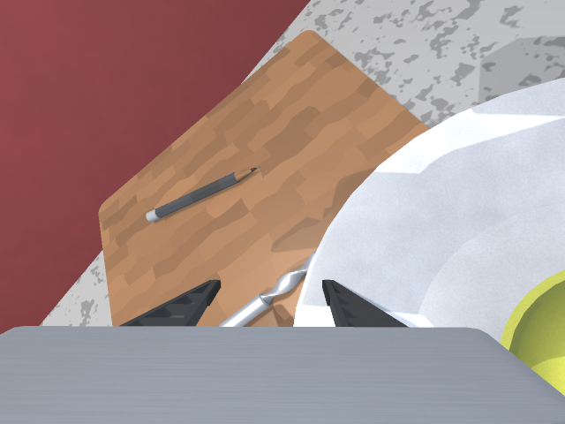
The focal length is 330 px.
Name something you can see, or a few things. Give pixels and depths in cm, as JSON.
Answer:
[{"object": "pencil", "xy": [198, 194], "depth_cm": 25.6}]

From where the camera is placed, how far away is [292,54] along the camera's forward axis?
0.28m

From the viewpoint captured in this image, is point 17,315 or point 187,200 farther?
point 17,315

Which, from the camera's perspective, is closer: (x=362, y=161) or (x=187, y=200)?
(x=362, y=161)

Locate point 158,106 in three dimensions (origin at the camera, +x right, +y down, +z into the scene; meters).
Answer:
(-0.231, -0.196, 0.608)

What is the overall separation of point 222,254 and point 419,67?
185mm

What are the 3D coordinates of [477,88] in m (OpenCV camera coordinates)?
(0.115, -0.073, 0.193)

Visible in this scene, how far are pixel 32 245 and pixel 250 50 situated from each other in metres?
0.56

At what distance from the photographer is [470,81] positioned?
0.20 meters

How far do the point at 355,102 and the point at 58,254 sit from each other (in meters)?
0.66

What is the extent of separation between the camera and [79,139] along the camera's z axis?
554 millimetres

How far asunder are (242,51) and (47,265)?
1.864 feet

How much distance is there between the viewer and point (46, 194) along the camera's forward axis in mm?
567

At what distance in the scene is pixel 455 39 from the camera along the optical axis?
21.3cm

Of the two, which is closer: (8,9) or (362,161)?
(362,161)

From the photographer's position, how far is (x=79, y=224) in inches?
24.87

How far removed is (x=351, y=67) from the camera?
24.3cm

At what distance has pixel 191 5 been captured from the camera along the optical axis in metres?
0.55
